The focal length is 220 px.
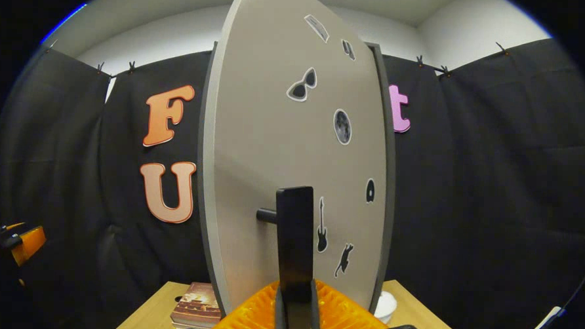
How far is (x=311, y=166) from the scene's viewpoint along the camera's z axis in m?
0.22

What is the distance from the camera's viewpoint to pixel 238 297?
0.432 feet

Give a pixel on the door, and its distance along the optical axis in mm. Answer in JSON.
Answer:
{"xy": [281, 160], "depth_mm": 189}

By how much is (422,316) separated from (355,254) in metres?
0.69

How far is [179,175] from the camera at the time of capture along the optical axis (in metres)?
0.85

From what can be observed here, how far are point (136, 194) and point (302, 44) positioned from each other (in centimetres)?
101.7

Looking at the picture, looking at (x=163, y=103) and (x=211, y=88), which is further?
(x=163, y=103)

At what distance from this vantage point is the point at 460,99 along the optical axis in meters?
0.92

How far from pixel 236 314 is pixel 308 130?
0.658ft

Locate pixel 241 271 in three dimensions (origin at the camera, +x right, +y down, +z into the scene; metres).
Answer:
(-0.041, 0.094, 0.140)

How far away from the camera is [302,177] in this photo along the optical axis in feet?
0.69

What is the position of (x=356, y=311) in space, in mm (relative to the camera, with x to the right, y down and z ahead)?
(36, 91, 84)

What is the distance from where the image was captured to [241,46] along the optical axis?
0.16 meters

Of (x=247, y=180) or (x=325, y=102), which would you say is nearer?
(x=247, y=180)

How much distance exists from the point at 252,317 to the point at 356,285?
31.3 centimetres

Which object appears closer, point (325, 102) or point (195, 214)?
point (325, 102)

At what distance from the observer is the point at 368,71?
1.317 feet

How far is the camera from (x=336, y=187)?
262 mm
